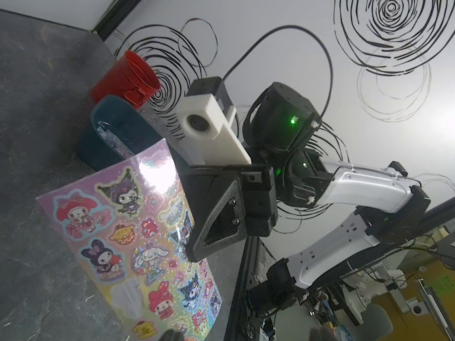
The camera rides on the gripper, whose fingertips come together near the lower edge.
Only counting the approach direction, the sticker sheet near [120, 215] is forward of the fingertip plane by 92 millimeters.
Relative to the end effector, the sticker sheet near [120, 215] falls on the left.
